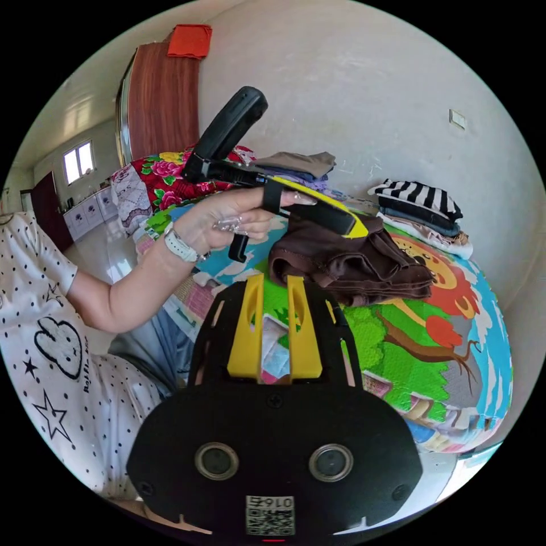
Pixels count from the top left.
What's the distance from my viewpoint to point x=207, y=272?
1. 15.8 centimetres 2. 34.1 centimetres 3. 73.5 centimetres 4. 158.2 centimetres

2

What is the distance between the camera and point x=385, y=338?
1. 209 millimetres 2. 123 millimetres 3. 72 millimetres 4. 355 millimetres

1

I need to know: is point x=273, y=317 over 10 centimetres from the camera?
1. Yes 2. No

1

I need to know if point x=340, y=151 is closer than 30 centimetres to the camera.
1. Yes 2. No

2

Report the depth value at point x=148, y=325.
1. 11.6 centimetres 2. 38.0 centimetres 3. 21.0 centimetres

2

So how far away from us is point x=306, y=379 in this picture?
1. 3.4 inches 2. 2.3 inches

2

